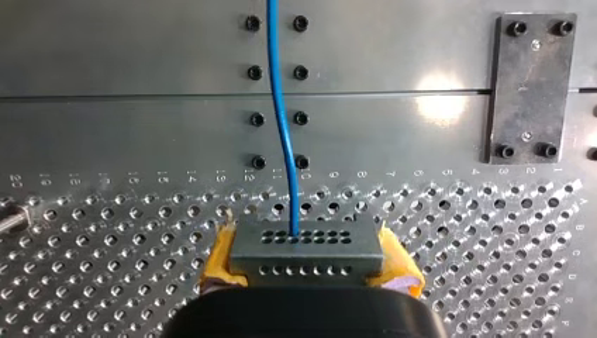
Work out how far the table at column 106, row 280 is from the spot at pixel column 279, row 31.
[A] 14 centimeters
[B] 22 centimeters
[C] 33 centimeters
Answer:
B
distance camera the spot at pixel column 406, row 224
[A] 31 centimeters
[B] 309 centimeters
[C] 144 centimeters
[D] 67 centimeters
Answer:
A
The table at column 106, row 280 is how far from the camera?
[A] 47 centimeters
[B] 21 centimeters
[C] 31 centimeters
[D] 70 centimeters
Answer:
C
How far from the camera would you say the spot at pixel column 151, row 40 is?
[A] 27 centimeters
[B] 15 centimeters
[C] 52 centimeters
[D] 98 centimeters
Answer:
A
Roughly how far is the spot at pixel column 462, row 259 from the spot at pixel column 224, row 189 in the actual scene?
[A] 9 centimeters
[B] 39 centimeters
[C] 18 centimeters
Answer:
C
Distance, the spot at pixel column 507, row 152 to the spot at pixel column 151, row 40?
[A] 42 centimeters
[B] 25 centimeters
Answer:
B
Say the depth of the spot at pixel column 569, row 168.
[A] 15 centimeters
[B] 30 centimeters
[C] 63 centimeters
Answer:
B
